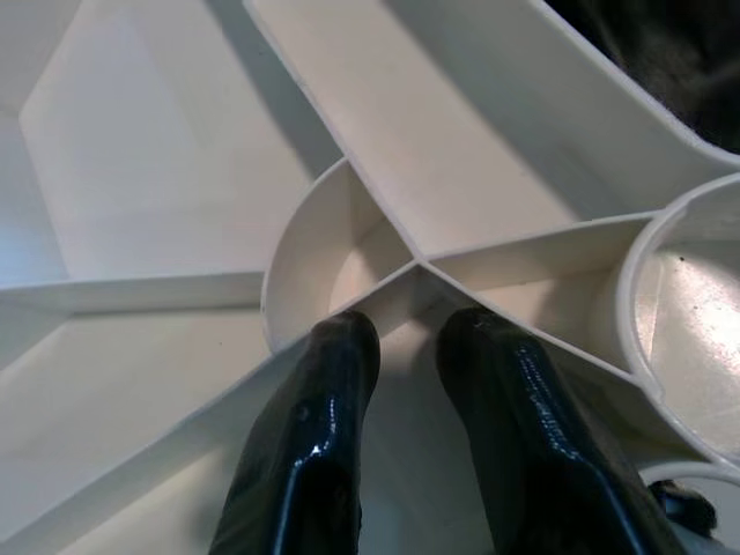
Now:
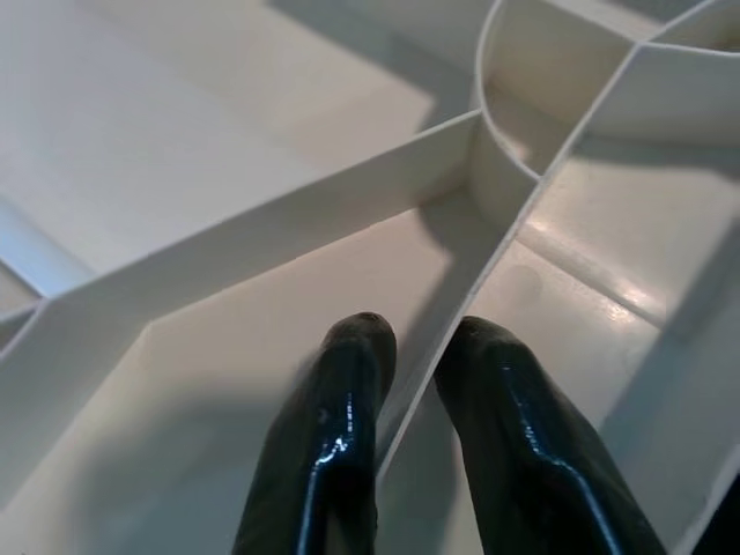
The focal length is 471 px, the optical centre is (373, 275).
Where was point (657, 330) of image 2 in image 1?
hidden
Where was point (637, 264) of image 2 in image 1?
hidden
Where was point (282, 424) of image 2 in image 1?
on the gripper
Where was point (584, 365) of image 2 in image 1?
hidden
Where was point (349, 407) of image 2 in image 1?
on the gripper
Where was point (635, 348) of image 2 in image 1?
hidden
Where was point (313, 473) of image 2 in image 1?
on the gripper
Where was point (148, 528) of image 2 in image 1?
out of view
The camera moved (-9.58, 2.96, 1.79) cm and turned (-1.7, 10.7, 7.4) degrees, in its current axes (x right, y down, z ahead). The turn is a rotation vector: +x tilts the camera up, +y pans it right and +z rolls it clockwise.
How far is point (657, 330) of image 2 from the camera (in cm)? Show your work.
Same point in image 1: hidden, so can't triangulate
Depth by eye: about 11.1 cm
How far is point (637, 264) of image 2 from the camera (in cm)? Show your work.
Same point in image 1: hidden, so can't triangulate
Depth by eye: about 11.6 cm
